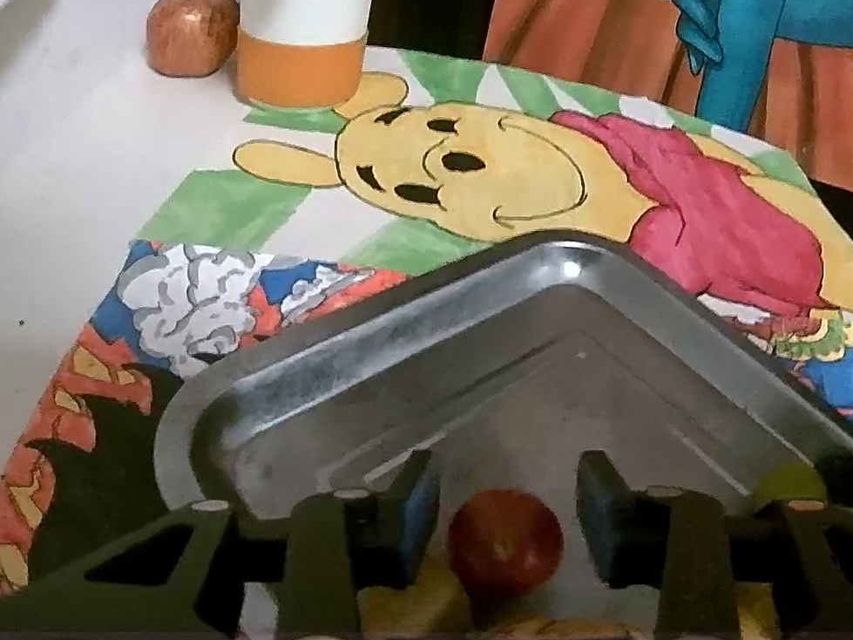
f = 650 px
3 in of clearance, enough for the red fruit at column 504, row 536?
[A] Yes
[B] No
A
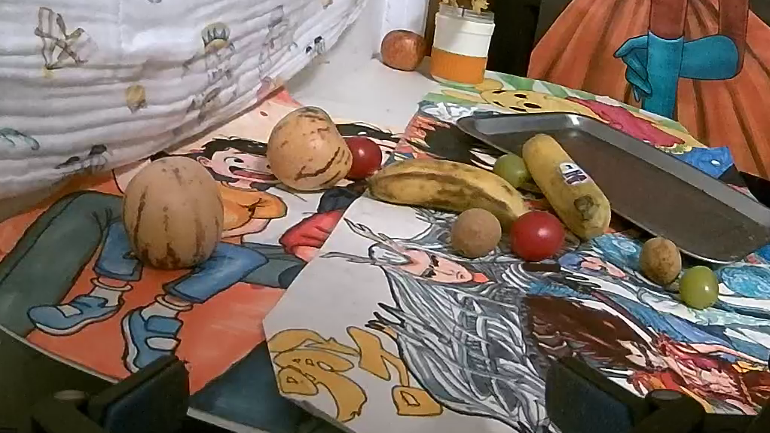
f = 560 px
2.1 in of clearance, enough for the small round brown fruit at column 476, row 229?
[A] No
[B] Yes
B
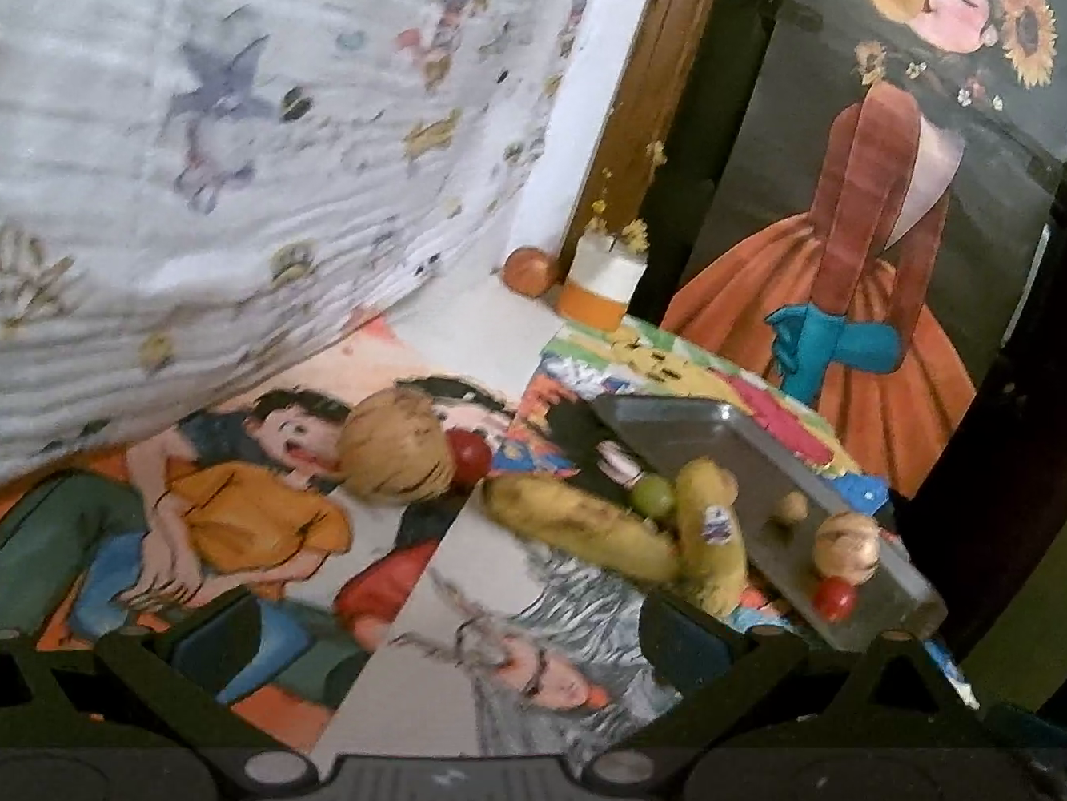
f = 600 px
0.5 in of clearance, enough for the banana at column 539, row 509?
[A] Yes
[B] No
B
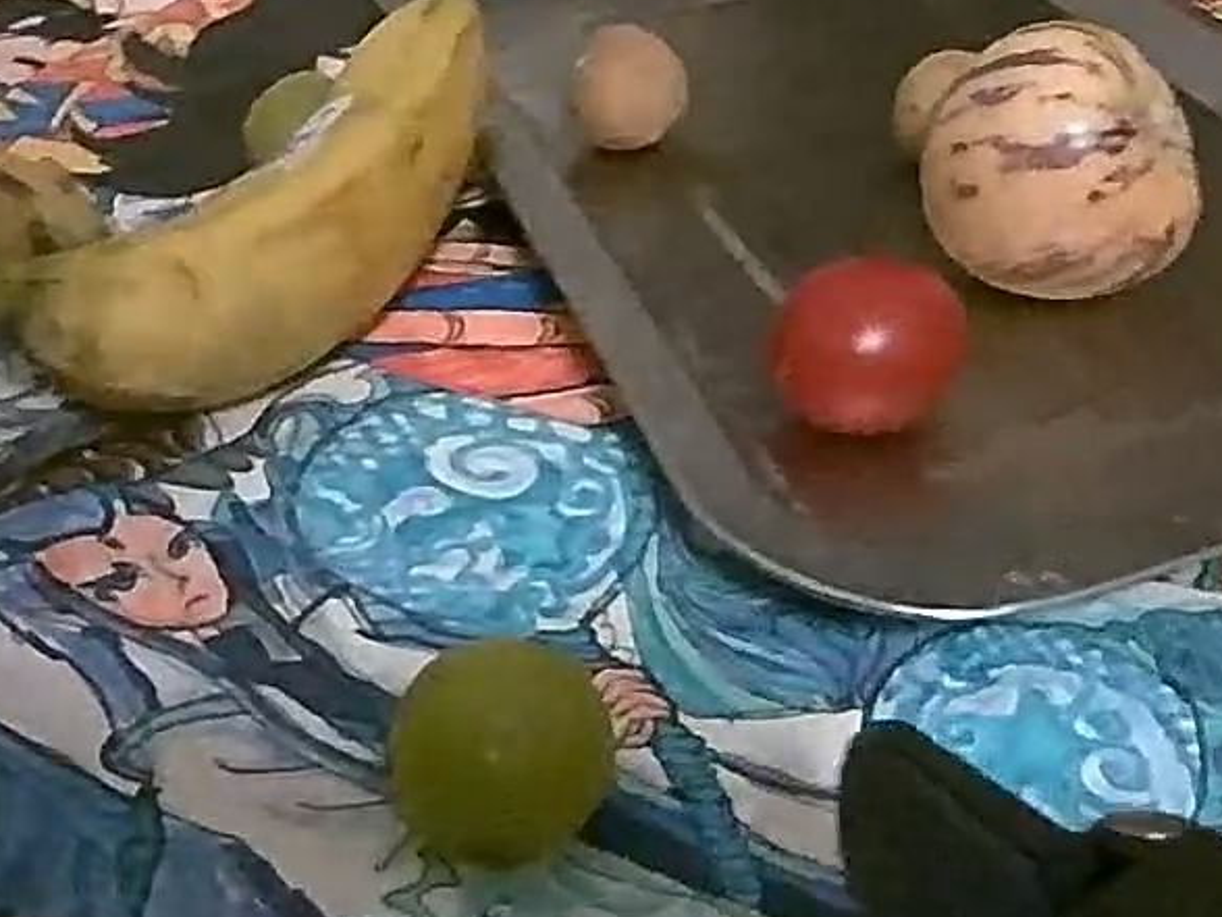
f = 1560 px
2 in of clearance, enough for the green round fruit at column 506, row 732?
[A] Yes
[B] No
A
